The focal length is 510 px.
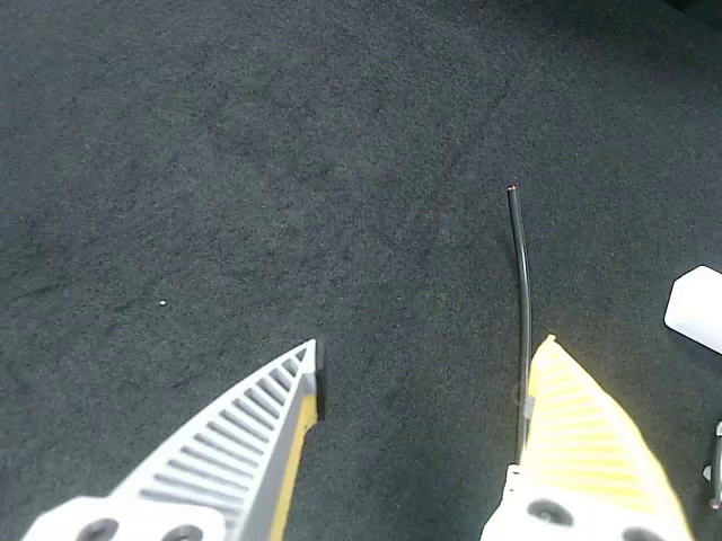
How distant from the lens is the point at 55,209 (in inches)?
8.76

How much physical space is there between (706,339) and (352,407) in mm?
166

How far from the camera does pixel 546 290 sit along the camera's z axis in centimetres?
24.6

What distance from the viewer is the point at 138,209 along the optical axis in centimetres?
22.9

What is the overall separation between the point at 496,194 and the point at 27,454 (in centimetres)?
23.2

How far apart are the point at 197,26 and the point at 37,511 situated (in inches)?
9.29

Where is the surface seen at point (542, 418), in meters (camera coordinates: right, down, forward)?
(0.037, 0.030, 0.100)

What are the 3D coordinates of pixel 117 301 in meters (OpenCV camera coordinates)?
(-0.095, 0.015, 0.211)

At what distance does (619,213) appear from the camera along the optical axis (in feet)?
0.892

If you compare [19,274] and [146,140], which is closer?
[19,274]

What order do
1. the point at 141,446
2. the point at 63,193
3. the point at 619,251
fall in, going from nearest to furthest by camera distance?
the point at 141,446, the point at 63,193, the point at 619,251

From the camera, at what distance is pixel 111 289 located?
0.213 meters

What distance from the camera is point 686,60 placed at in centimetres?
33.2

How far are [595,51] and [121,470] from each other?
341 millimetres

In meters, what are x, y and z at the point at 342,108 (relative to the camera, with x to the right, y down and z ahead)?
(-0.004, -0.082, 0.270)

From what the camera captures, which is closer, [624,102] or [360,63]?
[360,63]

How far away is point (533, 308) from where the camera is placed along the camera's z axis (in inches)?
9.48

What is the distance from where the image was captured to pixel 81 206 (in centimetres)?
22.5

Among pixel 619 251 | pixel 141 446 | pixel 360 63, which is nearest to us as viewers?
pixel 141 446

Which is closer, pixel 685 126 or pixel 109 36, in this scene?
pixel 109 36

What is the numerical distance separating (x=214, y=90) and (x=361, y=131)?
0.077 m

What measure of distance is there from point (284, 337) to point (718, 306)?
196mm

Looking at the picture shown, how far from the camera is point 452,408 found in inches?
8.50
